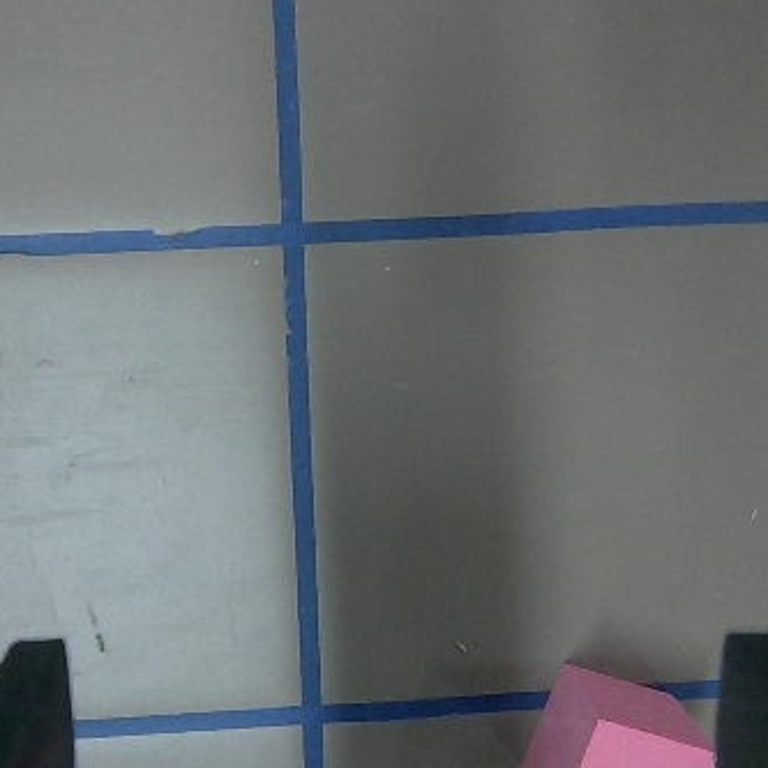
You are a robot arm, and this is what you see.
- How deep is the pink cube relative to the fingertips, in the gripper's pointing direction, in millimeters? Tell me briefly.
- Around 302 millimetres forward.
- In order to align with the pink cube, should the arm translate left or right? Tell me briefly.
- Confirmed: right.
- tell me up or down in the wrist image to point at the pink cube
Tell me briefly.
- Camera frame says down.
